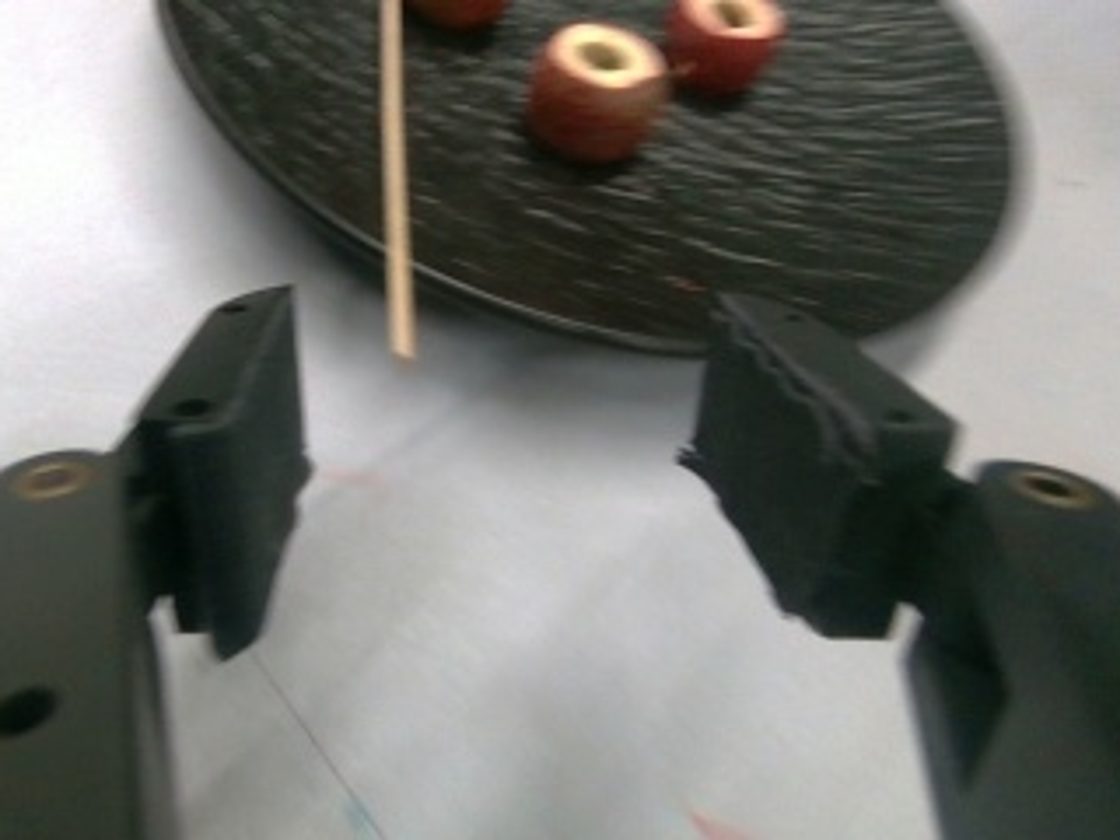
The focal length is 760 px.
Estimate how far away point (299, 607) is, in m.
0.122
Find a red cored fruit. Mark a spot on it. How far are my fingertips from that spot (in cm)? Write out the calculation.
Where the fingertips would meet: at (488, 387), depth ~ 10.8 cm
Red cored fruit: at (596, 96), depth ~ 16.0 cm
Ahead = object depth - fingertip depth = 16.0 - 10.8 = 5.2 cm
Right of the fingertips ~ 2.5 cm
Down from the fingertips ~ -6.4 cm
Distance = sqrt(ahead**2 + right**2 + down**2) = sqrt(5.2**2 + 2.5**2 + (-6.4)**2) = 8.6 cm
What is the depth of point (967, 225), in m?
0.165
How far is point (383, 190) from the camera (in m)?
0.143
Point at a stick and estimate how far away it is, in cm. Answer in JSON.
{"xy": [397, 155], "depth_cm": 15.3}
